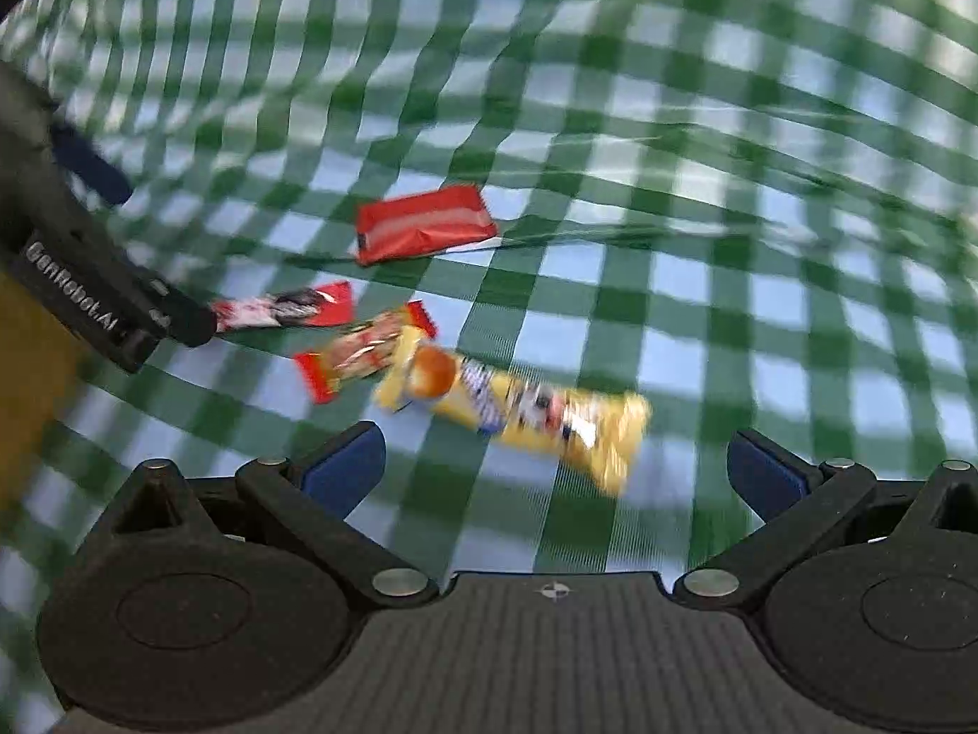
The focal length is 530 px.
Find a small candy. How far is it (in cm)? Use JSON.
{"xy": [363, 349], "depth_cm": 24.8}
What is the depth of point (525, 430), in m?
0.22
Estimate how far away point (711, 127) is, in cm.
35.5
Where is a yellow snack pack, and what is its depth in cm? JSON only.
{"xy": [595, 432], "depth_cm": 22.3}
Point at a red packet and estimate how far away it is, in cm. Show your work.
Pixel: (414, 225)
Edges: (357, 237), (486, 210)
Size in pixels = √((486 − 357)² + (237 − 210)²) = 132 px
Physical size ≈ 8.0 cm
Distance = focal length × physical size ÷ size in pixels = 530 × 8.0 ÷ 132 = 32.1 cm
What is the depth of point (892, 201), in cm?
34.0
